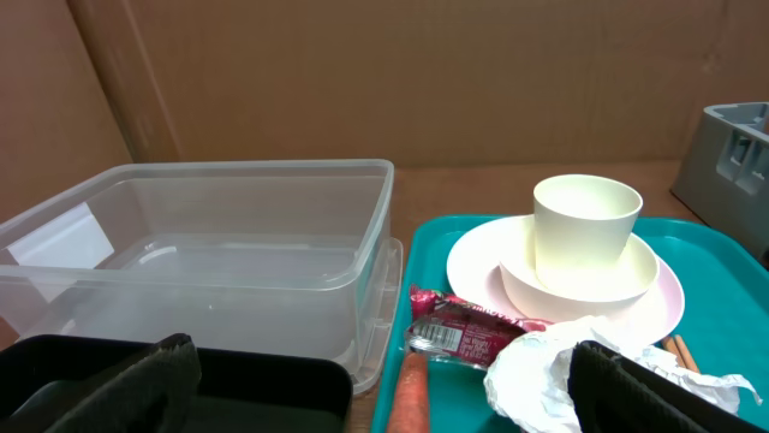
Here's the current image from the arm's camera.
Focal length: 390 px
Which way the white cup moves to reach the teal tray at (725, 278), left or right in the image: right.
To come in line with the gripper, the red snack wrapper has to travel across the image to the left.
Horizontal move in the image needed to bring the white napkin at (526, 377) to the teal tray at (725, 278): right.
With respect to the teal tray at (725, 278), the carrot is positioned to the left in the frame.
